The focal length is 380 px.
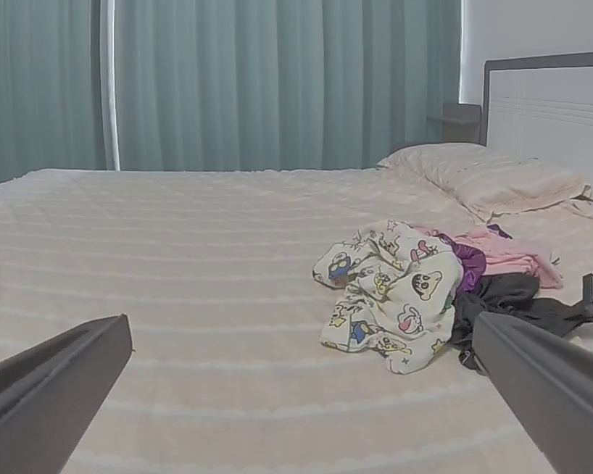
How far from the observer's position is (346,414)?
0.420 metres

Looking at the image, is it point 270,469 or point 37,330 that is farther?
point 37,330

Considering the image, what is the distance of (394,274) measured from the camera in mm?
578

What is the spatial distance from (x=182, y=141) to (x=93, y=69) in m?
0.592

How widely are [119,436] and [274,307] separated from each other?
30.4 centimetres

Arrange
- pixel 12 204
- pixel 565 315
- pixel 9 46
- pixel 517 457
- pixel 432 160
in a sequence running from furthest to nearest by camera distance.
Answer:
pixel 9 46 > pixel 432 160 > pixel 12 204 > pixel 565 315 > pixel 517 457

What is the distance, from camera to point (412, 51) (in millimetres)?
1676

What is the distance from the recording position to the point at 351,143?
5.996ft

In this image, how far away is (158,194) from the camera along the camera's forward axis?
118.2 centimetres

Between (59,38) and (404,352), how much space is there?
6.691 ft

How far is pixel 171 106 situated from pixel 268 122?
1.608 feet

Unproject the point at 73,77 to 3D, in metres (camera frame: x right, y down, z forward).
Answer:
(-1.146, -0.749, 1.613)

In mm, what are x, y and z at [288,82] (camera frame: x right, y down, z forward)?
(-38, -733, 1691)

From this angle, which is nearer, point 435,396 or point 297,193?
point 435,396

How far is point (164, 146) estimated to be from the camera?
1784 mm

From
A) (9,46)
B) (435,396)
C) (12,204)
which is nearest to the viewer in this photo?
(435,396)

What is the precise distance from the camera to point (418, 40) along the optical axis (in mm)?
1654

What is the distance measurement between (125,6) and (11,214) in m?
1.193

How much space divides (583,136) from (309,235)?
33.91 inches

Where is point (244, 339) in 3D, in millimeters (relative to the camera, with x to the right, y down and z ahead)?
(-73, 148, 544)

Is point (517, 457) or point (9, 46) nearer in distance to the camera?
point (517, 457)

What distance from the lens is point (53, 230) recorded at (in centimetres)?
86.6

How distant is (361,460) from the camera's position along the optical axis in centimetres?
36.1
